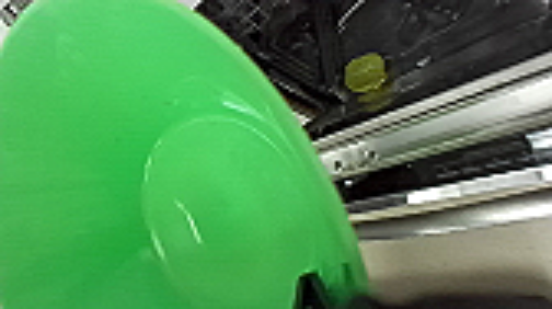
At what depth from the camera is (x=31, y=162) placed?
0.142 meters

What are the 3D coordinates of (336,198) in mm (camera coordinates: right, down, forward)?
(19, 14, 92)

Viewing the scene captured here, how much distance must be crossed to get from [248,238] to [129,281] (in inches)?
2.98

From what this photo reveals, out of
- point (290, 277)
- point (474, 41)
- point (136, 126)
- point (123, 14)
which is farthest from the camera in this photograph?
point (474, 41)

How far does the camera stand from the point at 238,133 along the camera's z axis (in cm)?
14.4

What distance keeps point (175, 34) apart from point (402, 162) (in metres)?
0.260

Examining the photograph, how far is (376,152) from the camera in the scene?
0.319 metres

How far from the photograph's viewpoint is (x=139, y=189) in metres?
0.177

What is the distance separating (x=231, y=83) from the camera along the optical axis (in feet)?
0.400

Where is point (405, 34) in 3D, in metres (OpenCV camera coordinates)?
(0.389, -0.359, 0.885)

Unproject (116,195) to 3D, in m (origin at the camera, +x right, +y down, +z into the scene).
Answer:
(-0.090, 0.023, 0.169)

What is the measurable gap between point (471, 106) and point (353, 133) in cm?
11.2

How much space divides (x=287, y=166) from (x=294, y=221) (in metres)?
0.025

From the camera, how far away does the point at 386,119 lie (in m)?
0.307

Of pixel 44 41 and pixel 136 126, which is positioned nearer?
pixel 44 41

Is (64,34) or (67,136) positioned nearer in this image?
(64,34)

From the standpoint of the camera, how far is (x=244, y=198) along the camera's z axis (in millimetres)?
149

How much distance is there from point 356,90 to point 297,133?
896mm

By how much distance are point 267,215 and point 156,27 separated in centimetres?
9.1

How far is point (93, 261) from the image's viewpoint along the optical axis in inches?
6.34

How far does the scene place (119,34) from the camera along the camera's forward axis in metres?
0.120

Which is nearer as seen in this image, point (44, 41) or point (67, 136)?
point (44, 41)

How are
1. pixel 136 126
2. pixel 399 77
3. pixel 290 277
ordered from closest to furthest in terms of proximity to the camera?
pixel 290 277 → pixel 136 126 → pixel 399 77
